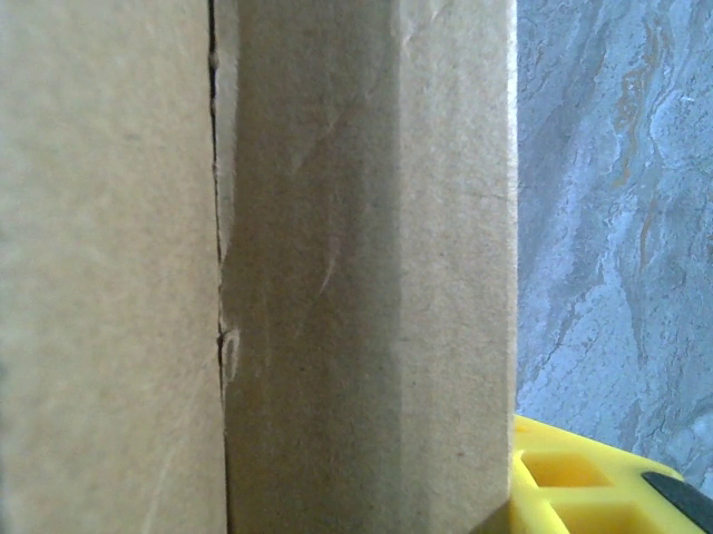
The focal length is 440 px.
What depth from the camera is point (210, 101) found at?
63mm

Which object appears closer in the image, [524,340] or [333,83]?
[333,83]

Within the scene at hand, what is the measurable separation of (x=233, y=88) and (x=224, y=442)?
0.172ft

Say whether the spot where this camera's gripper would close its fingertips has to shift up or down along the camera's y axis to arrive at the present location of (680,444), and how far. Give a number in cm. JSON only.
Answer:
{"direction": "down", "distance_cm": 4.9}

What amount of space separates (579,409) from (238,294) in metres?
0.196

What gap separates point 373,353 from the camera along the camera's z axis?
0.199 feet

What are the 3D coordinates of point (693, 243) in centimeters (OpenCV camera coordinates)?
(15.4, -1.1, 20.1)

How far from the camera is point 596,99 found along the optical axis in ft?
0.650

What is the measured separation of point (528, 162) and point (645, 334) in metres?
0.098

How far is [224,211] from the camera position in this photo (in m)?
0.064

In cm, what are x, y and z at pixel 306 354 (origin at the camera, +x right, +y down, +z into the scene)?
(-0.8, 1.2, 6.3)

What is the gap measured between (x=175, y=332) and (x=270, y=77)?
0.037 m

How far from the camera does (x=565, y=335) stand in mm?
203

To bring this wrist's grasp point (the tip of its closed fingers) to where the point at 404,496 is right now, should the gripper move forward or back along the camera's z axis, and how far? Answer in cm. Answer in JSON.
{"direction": "back", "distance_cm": 3.3}

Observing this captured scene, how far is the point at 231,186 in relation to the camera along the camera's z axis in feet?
0.209

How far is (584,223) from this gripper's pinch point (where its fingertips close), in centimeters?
15.8

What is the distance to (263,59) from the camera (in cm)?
6.2

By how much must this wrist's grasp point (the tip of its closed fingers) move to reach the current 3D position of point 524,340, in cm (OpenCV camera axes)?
(7.4, -0.1, 11.0)

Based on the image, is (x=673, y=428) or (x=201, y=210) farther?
(x=673, y=428)

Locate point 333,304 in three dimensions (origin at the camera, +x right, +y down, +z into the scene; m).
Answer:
(-0.004, 0.005, 0.062)

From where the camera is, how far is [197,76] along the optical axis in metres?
0.059

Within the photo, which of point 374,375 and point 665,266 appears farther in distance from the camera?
point 665,266

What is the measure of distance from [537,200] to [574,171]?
0.022 metres

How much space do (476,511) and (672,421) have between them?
7.89 inches

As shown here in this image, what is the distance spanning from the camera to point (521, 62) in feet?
0.648
